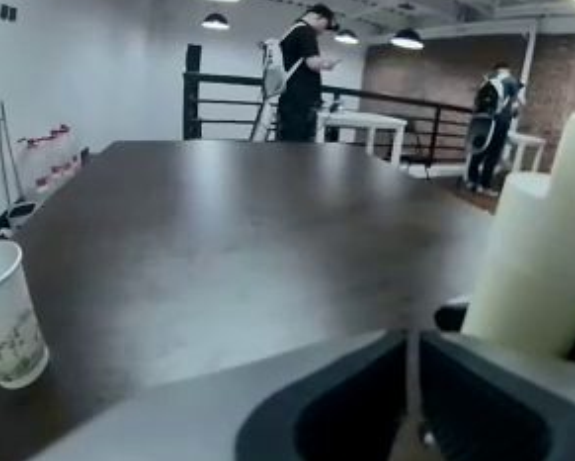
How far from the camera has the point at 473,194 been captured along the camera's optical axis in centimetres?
274.3

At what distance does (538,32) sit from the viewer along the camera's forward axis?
2.57m

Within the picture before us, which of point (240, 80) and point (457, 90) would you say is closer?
point (240, 80)

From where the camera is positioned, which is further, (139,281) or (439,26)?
(439,26)

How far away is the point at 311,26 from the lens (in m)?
1.92

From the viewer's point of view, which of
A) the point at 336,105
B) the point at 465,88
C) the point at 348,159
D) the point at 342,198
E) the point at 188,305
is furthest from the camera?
the point at 465,88

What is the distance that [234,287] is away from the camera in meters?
0.34

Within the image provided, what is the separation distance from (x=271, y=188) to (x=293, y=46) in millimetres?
1795

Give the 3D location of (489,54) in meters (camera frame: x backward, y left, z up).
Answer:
(-3.402, -2.953, 2.798)

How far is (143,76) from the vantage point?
5.68 m

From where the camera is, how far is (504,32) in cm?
304.4

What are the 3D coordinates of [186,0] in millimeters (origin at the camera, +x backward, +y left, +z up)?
(-5213, 2343, 4312)

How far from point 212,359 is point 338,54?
20.892 ft

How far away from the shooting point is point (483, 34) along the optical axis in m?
3.43

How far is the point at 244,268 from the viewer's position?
377 mm

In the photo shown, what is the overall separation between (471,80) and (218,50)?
16.346 ft

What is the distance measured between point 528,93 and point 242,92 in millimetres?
5106

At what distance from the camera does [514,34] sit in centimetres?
290.7

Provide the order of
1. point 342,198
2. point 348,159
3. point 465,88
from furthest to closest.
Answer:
point 465,88 → point 348,159 → point 342,198

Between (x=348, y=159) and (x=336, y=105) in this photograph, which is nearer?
(x=348, y=159)

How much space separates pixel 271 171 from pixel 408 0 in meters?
4.77

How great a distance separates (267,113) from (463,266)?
209.4 centimetres

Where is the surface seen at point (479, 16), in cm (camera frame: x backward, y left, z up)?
(-341.5, -286.0, 356.0)
